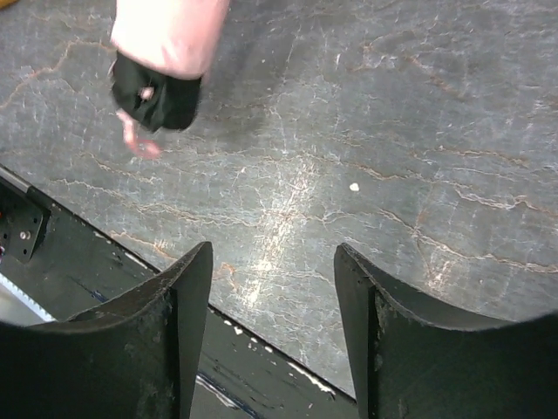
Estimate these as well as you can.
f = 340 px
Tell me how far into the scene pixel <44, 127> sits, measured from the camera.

16 in

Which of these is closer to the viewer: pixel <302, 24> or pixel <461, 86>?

pixel <461, 86>

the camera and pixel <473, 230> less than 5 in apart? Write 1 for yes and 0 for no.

0

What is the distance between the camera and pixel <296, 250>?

11 in

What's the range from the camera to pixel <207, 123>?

12 in

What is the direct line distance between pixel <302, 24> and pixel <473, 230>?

8 in

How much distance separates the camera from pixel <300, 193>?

11 in

